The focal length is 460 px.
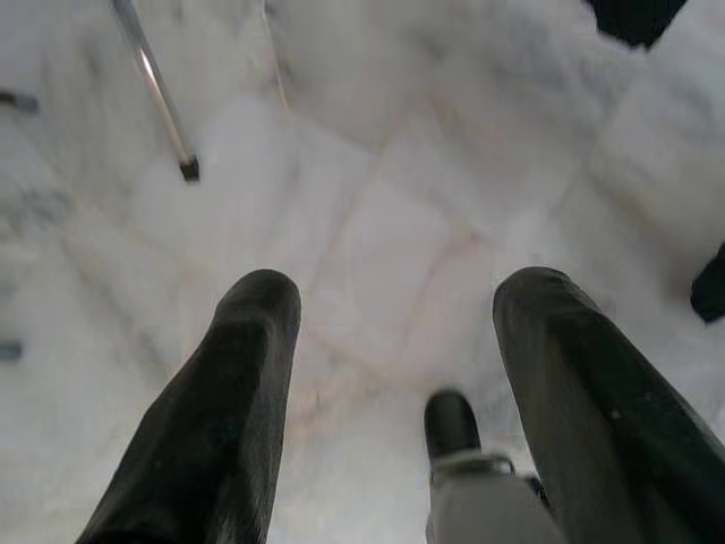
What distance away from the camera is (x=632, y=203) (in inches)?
25.63

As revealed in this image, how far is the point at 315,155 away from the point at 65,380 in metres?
0.487

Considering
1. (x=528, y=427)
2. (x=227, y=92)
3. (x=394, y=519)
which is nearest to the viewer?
(x=528, y=427)

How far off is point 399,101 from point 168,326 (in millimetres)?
475

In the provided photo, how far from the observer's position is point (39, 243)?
676 mm

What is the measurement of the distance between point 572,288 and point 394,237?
0.565 m

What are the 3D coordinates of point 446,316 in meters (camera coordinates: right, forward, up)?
(0.117, 0.636, -0.066)

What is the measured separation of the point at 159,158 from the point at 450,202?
0.440 meters

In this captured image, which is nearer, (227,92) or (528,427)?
(528,427)

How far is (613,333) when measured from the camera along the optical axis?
0.076 meters

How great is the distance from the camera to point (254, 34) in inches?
28.18

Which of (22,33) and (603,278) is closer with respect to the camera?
(603,278)

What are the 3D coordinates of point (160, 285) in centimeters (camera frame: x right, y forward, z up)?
(-29.4, 66.0, -2.3)

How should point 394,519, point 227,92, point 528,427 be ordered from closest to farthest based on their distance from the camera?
point 528,427 < point 394,519 < point 227,92

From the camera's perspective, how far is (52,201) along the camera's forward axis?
0.685 metres

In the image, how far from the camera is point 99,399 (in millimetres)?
643

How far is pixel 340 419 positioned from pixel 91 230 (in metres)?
0.461

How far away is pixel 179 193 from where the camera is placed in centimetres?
67.7

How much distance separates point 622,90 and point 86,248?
832mm

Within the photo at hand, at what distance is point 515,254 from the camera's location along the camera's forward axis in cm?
64.4

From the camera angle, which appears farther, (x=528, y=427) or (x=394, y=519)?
(x=394, y=519)

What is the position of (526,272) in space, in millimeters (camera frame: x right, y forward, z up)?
(38, 106, -1)

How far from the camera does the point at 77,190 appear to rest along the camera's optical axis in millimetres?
685
